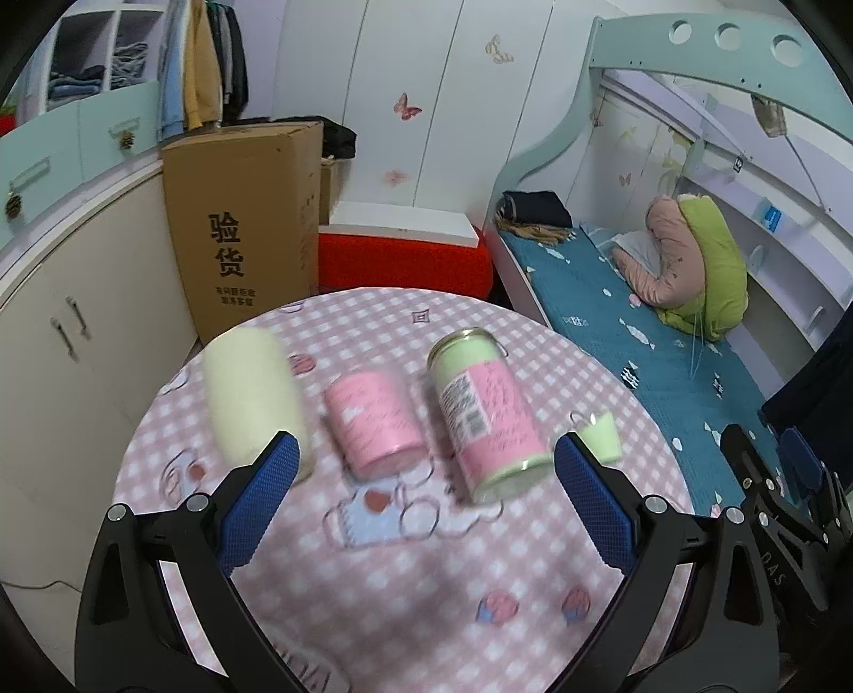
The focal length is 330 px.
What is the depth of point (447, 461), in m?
0.261
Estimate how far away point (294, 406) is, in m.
0.210
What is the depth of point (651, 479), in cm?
26.6
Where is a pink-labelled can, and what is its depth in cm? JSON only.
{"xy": [374, 424], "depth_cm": 21.3}
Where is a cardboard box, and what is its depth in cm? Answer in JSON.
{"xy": [241, 188], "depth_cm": 71.5}
